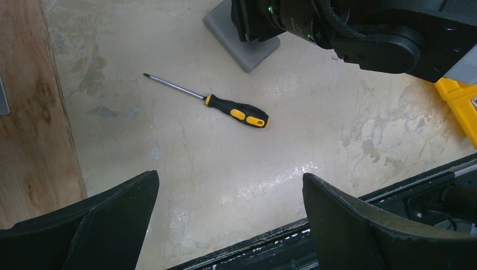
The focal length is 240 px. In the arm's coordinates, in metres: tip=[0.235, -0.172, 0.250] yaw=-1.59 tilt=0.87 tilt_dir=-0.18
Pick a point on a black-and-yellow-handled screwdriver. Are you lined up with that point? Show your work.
Black-and-yellow-handled screwdriver: pixel (246, 113)
Going straight down, the gripper lands at: (206, 153)
Gap right in the picture ≈ 0.057 m
Gap up in the picture ≈ 0.061 m
Picture right, in the arm's axes = (cos(yaw), sin(yaw)) = (cos(-1.59), sin(-1.59)) = (-0.019, -1.000)
Picture up, in the arm's axes = (-sin(yaw), cos(yaw)) = (1.000, -0.019)
Move = gap right × picture right + gap up × picture up = 0.057 × (-0.019, -1.000) + 0.061 × (1.000, -0.019) = (0.060, -0.058) m
Goal = tip + move = (0.235, -0.172) + (0.060, -0.058) = (0.295, -0.230) m
Length of the move = √(0.060² + (-0.058)²) = 0.083 m
Lined up (within 0.02 m)? 0.083 ≥ 0.02, so no
